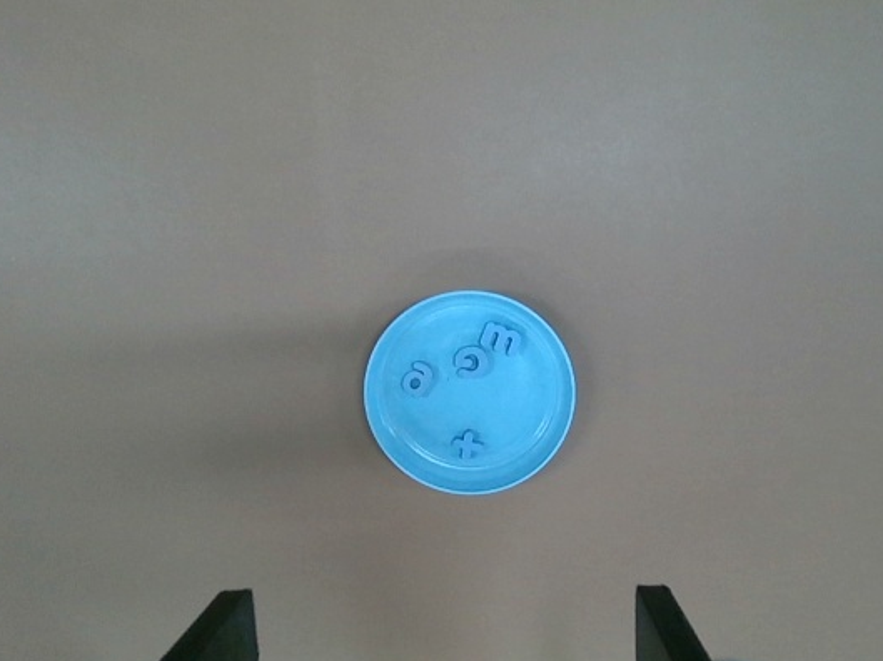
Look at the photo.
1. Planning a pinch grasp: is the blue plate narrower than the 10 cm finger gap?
No.
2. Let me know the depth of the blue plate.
62.6 cm.
